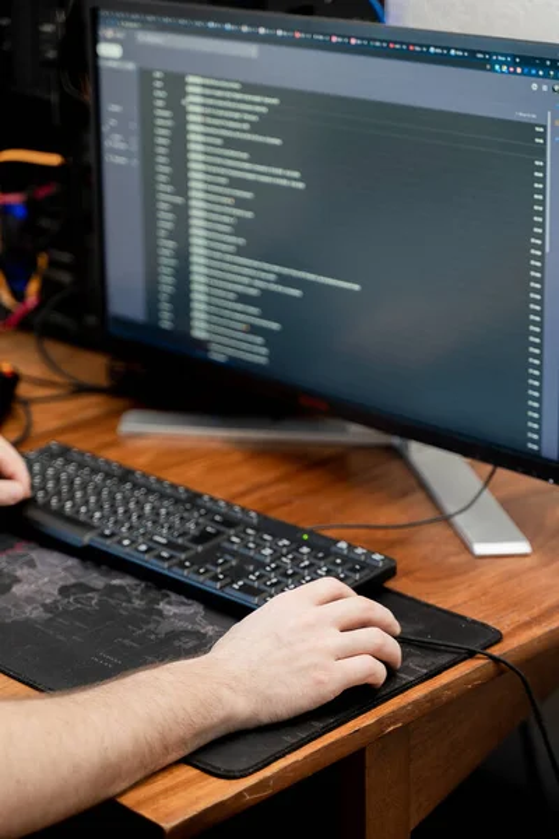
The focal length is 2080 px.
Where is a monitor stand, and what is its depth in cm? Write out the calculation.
Pixel: (334, 432)
Opposite edges: (125, 413), (530, 544)
Size in pixels = sqrt((530 - 125)^2 + (544 - 413)^2) = 426 px
Actual size: about 45.4 cm
Distance from the camera = focal length * actual size / size in pixels = 2080 * 45.4 / 426 = 221.7 cm
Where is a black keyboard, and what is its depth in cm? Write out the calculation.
Pixel: (183, 532)
Opposite edges: (35, 490), (382, 582)
Size in pixels = sqrt((382 - 35)^2 + (582 - 490)^2) = 359 px
Actual size: about 34.4 cm
Distance from the camera = focal length * actual size / size in pixels = 2080 * 34.4 / 359 = 199.3 cm
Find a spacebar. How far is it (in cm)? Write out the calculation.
Pixel: (57, 525)
Opposite edges: (23, 511), (88, 539)
Size in pixels = sqrt((88 - 23)^2 + (539 - 511)^2) = 71 px
Actual size: about 7.0 cm
Distance from the camera = focal length * actual size / size in pixels = 2080 * 7.0 / 71 = 205.1 cm
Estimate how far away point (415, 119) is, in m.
2.011
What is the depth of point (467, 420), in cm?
205.7
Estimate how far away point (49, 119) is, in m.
2.538
